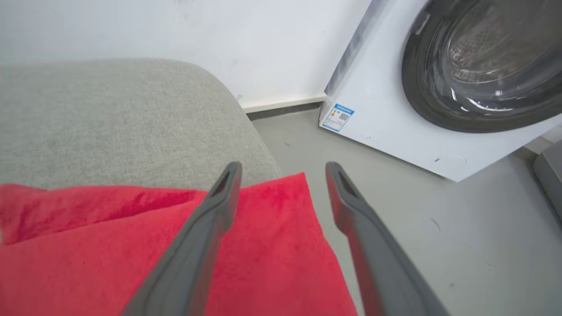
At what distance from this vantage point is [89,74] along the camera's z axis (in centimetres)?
22.7

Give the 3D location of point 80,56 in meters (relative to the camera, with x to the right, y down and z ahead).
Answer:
(-0.359, -0.178, 0.368)

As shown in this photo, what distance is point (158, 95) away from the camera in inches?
9.33

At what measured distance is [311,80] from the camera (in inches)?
28.68

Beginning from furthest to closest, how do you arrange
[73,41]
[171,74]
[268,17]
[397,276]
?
[268,17] > [73,41] > [171,74] > [397,276]

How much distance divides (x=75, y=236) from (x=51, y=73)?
20.7cm

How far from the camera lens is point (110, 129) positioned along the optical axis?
0.188 m

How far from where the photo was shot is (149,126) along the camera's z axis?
0.204m

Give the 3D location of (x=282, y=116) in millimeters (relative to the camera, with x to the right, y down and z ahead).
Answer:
(8, -150, 810)

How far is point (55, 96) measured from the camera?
193 mm

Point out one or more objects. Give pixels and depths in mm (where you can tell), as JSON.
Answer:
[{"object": "washing machine", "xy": [394, 109], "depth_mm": 707}, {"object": "shirt", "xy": [132, 246]}]

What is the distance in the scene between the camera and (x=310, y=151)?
0.738 meters

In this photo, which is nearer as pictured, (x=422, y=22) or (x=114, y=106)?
(x=114, y=106)

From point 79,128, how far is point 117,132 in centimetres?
2.9

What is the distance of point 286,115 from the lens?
2.685 feet

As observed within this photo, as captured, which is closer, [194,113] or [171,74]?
[194,113]

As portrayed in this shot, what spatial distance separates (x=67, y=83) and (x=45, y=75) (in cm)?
2.8

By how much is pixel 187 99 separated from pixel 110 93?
0.244 feet
